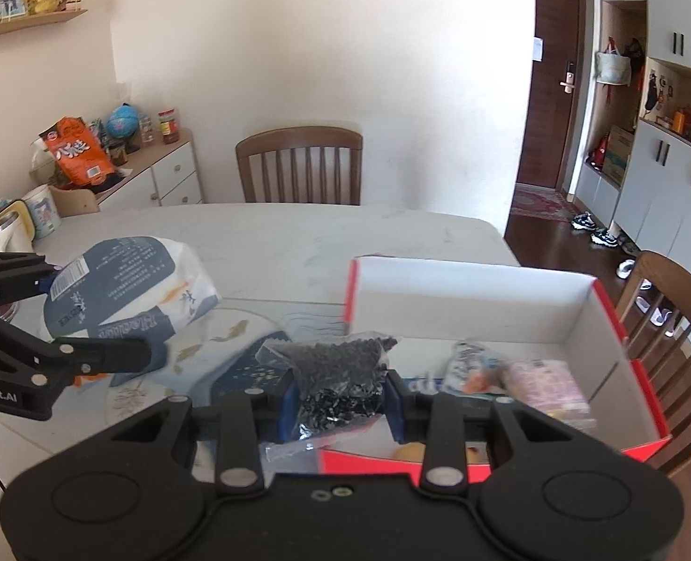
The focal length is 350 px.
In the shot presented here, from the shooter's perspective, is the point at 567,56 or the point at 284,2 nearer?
the point at 284,2

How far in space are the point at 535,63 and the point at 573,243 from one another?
1500mm

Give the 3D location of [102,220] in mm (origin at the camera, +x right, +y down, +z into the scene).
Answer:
(-619, -159, 727)

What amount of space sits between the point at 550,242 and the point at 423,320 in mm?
2140

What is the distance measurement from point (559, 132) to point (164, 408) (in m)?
3.304

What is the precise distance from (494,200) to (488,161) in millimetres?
168

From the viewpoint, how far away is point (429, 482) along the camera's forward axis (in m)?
0.054

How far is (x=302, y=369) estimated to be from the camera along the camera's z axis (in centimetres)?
13.3

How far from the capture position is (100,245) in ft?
0.603

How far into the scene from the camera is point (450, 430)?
0.073 metres

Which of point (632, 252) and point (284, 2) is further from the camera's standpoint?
point (632, 252)

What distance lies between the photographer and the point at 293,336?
0.418 meters

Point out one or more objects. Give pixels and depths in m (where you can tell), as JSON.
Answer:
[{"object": "kettle", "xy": [4, 228]}, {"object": "dark blue packet", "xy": [253, 373], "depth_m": 0.372}, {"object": "fish-patterned mat", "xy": [220, 336], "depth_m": 0.418}]

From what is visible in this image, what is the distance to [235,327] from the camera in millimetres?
432

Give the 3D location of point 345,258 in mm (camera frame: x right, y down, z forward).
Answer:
(1, -34, 546)

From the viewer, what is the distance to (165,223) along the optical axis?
67.7 cm

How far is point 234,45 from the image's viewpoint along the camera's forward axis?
1.024 meters

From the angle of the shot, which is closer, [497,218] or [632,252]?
[497,218]
